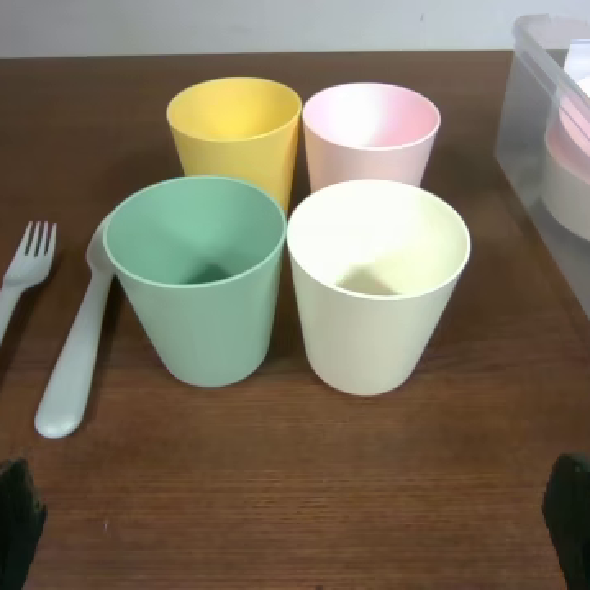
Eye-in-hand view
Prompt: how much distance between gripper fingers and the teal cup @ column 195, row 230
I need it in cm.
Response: 19 cm from the fingertips.

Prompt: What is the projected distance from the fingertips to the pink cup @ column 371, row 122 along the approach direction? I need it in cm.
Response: Around 28 cm to go.

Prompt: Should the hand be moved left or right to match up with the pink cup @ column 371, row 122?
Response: Confirmed: right.

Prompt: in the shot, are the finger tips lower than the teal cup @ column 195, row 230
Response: Yes.

